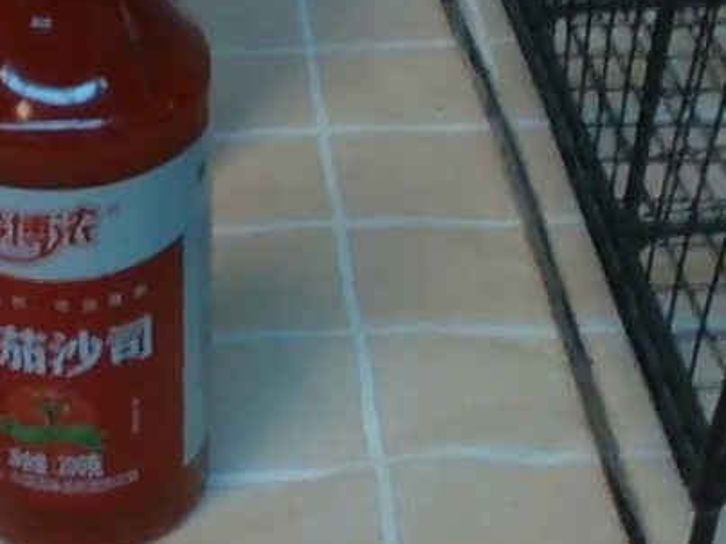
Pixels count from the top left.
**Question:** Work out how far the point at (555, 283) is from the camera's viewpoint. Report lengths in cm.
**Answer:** 37.4 cm.

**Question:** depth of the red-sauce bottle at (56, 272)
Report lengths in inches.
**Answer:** 10.2 in.

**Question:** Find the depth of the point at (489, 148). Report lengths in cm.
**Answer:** 41.7 cm.

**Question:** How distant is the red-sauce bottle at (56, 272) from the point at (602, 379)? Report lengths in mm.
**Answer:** 138 mm.

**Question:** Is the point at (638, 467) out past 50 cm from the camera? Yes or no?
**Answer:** No.

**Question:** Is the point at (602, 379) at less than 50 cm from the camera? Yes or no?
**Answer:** Yes.

